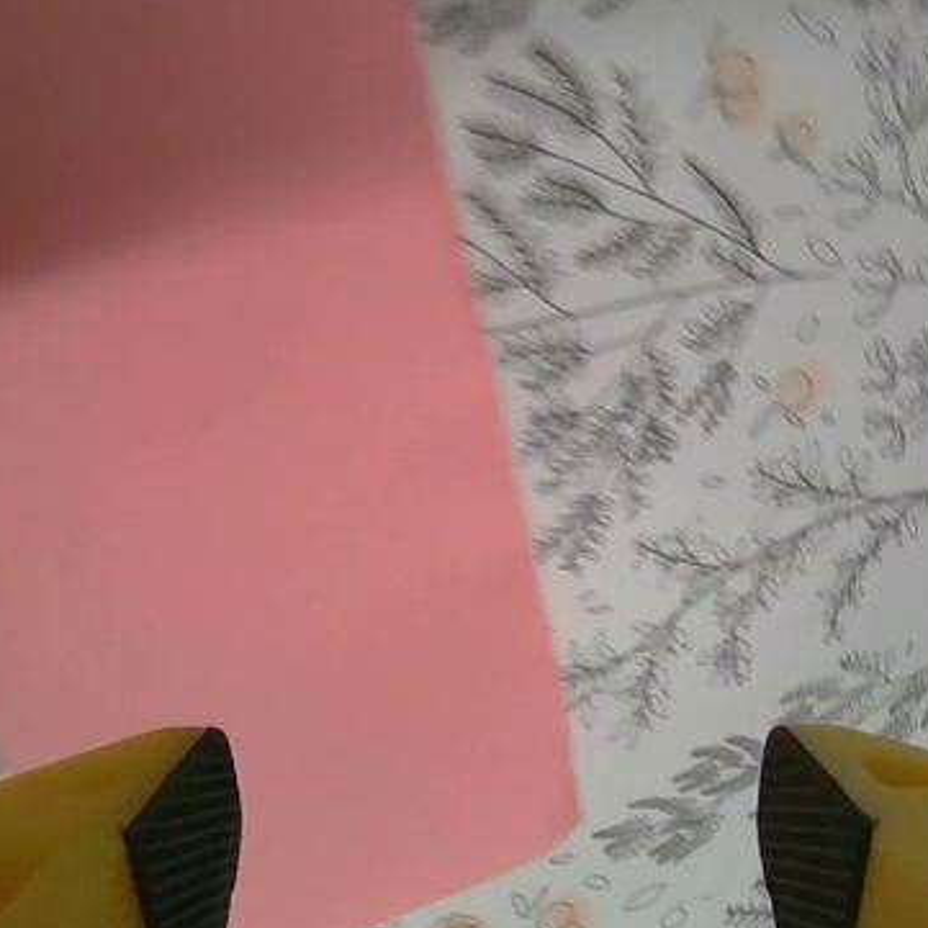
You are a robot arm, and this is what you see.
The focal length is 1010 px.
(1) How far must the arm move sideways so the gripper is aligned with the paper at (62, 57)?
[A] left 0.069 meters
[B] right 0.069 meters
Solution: A
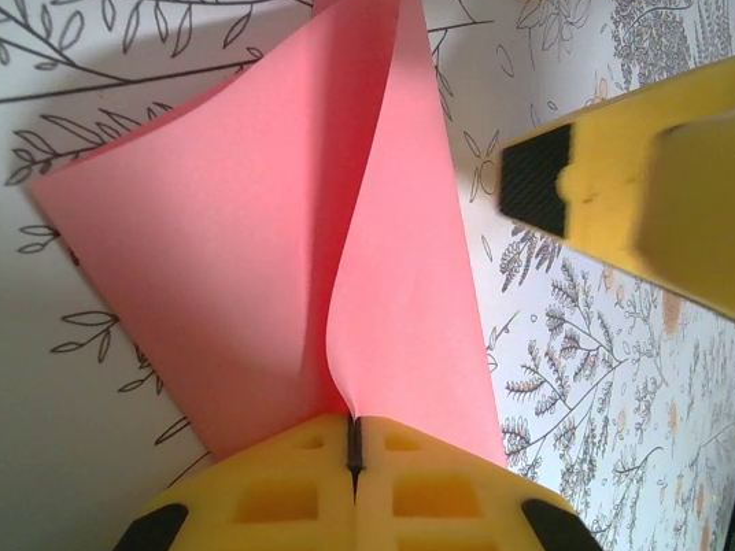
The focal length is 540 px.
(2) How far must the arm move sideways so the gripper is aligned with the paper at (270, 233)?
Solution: Left 0.013 meters.
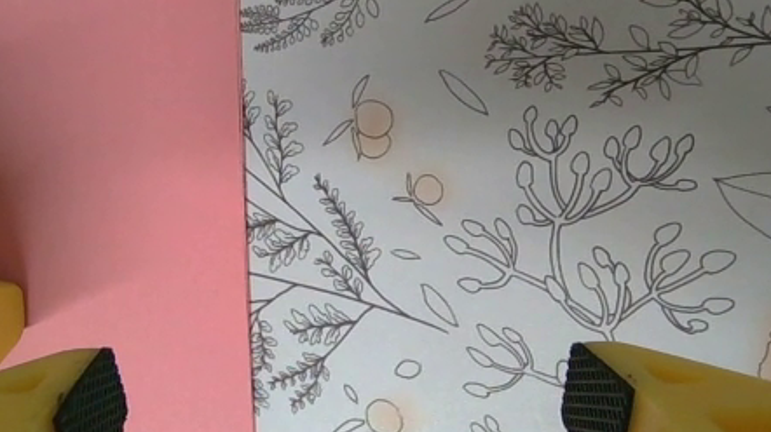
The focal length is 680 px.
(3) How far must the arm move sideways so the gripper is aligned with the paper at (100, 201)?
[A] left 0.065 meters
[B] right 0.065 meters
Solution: A
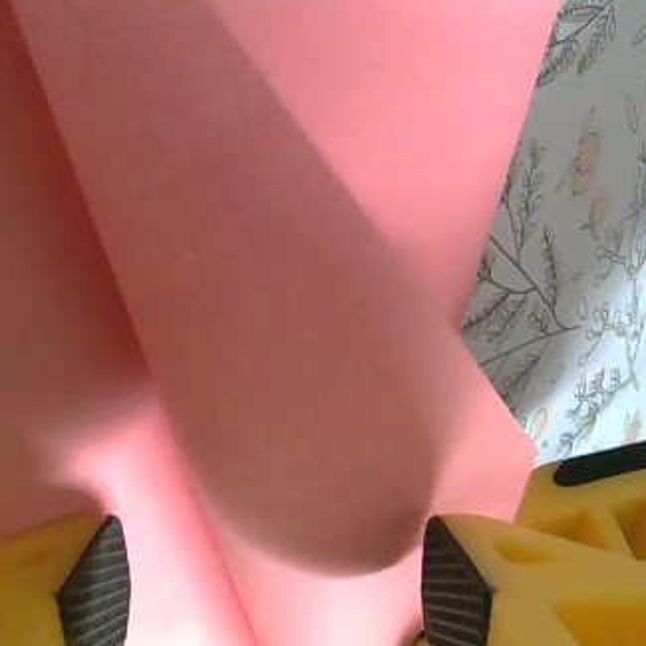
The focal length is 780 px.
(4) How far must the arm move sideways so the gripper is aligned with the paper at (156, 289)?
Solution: Left 0.013 meters.
